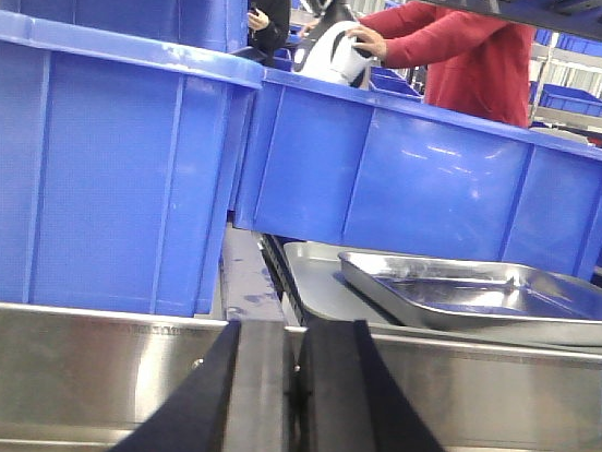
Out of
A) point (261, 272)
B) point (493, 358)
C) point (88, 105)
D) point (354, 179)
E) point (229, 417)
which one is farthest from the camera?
point (354, 179)

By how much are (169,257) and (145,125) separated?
83mm

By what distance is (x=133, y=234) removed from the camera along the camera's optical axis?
32.6cm

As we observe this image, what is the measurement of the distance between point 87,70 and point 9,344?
168 mm

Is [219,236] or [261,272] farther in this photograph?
[261,272]

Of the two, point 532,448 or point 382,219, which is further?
point 382,219

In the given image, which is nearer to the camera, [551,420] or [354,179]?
[551,420]

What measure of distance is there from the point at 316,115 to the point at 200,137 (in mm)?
271

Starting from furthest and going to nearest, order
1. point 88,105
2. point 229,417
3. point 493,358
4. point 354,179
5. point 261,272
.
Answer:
1. point 354,179
2. point 261,272
3. point 493,358
4. point 88,105
5. point 229,417

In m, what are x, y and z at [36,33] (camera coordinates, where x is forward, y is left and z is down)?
(0.258, 0.129, -0.094)

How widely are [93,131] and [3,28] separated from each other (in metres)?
0.068

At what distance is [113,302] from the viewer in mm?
331

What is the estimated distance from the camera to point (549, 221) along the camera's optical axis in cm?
66.5

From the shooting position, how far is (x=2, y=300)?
32.1 centimetres

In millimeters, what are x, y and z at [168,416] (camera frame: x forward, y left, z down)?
(81, 19, 28)

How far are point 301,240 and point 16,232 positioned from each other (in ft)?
1.136

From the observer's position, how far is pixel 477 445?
38.8 cm

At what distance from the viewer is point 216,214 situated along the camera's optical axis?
0.343 metres

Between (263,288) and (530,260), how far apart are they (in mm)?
398

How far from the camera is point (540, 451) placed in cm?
40.2

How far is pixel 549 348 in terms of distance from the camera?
39.3 centimetres

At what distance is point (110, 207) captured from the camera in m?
0.318

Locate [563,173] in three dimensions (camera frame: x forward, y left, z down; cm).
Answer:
(64.9, -31.0, -6.3)
